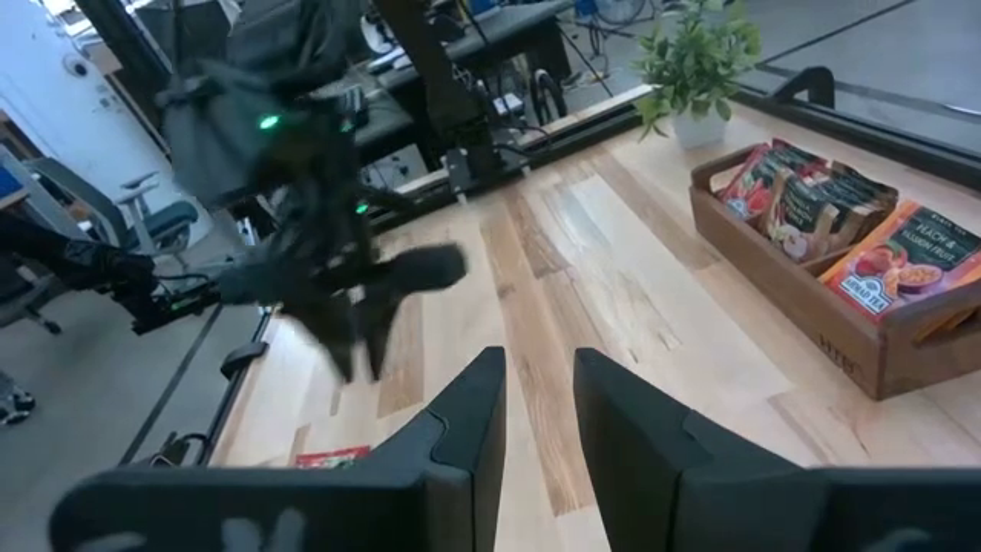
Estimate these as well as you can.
Q: Robot, is the wooden box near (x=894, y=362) under 20 centimeters from your finger tips? (Y/N)
A: N
Q: Along the direction of approach, how far does the orange packet near (x=914, y=259) lie ahead of the tips? In cm, please.
A: 18.0 centimeters
Q: Would the gripper have to move left or right to meet the orange packet near (x=914, y=259)?
A: right
